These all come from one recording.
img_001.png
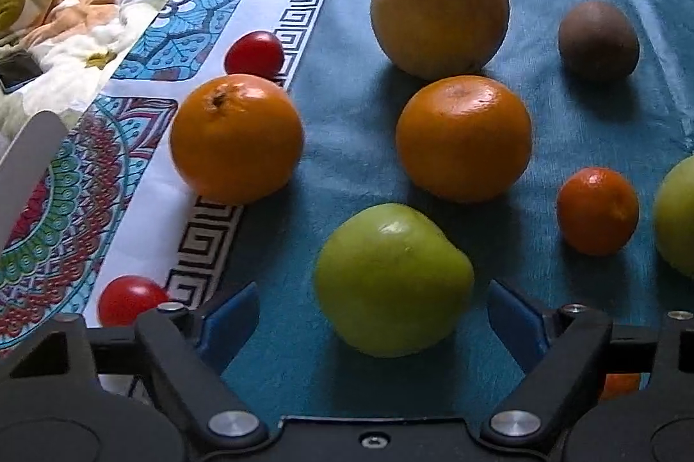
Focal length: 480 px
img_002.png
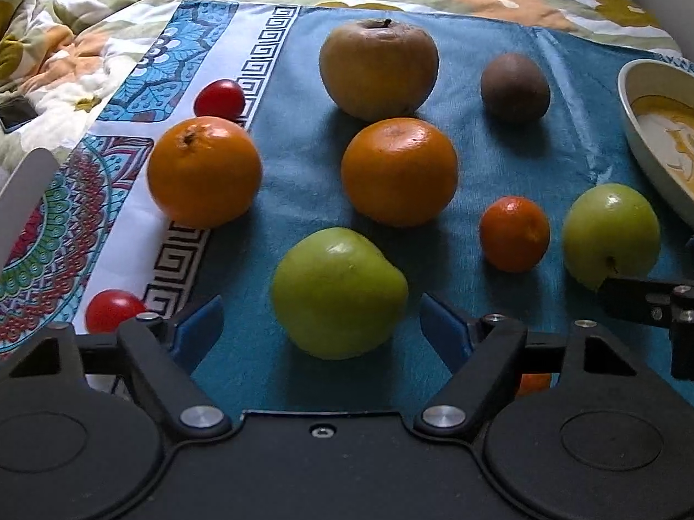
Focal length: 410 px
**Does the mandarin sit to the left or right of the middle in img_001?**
right

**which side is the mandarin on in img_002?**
right

